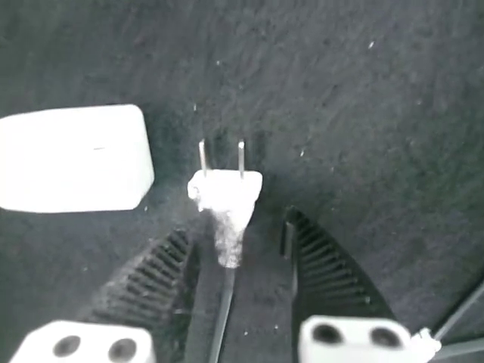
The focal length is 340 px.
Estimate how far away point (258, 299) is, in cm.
14.6
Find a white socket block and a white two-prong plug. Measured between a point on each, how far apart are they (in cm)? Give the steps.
White socket block: at (69, 159), depth ≈ 10.2 cm
White two-prong plug: at (229, 193), depth ≈ 11.6 cm
Gap in the image plane ≈ 4.8 cm
Depth gap = 11.6 - 10.2 = 1.4 cm
Distance = sqrt(gap in the image plane^2 + depth gap^2) = sqrt(4.8^2 + 1.4^2) = 5.0 cm
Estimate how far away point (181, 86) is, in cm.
11.1
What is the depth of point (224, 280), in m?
0.143
